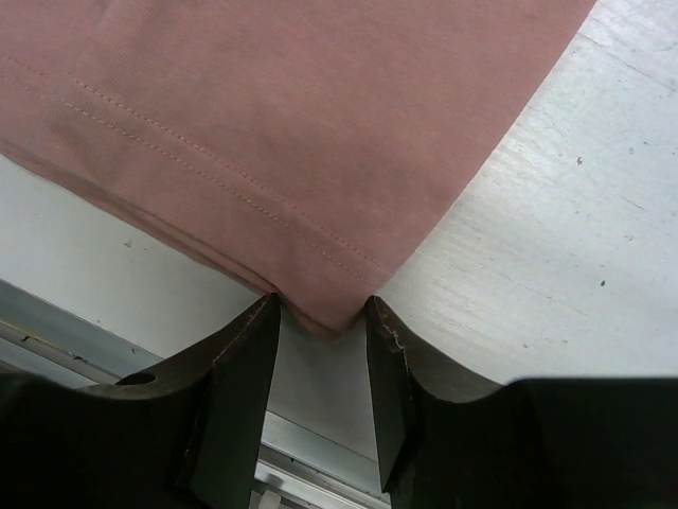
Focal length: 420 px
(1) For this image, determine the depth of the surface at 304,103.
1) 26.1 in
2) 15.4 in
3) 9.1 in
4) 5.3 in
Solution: 4
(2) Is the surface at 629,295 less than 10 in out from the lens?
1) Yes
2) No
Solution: 1
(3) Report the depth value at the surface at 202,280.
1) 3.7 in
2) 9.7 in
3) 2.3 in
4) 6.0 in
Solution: 4
